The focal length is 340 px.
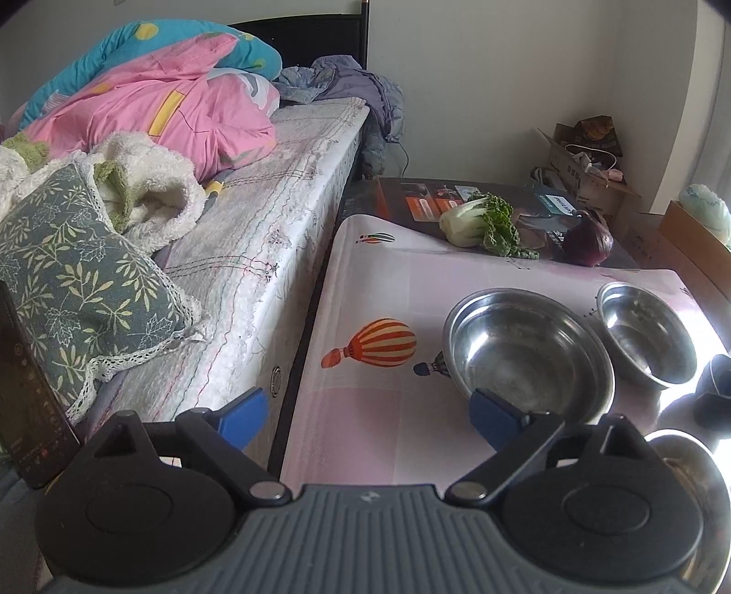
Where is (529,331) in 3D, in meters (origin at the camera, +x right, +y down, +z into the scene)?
(0.157, 0.019, 0.308)

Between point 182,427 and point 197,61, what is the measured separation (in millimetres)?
664

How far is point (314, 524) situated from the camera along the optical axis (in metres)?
0.05

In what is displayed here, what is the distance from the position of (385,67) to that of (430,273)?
1464 mm

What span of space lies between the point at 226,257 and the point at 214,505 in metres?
0.33

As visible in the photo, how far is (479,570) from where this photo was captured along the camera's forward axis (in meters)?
0.04

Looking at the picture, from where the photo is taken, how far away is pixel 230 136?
51.8 cm

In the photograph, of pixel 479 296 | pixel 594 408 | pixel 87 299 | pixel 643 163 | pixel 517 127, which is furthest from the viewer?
pixel 517 127

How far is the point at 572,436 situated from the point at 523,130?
1886mm

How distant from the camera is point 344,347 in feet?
1.11

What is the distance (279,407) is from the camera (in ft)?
1.49

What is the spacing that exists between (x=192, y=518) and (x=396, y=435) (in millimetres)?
234

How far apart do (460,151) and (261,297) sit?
164.0 cm

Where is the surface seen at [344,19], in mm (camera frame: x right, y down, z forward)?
(-110, -1358, 1149)

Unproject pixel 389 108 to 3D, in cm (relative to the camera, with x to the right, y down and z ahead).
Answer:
(8.6, -83.5, 122.1)

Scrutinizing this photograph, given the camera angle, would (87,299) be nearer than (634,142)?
Yes

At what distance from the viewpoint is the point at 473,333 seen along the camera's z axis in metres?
0.30

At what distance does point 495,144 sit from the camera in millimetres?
1562

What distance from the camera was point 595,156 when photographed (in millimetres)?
1264

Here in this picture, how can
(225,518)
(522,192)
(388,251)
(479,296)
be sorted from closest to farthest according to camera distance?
(225,518) < (479,296) < (388,251) < (522,192)

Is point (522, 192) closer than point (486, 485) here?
No

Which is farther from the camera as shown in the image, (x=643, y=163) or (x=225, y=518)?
(x=643, y=163)

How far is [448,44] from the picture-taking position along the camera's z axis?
1232mm
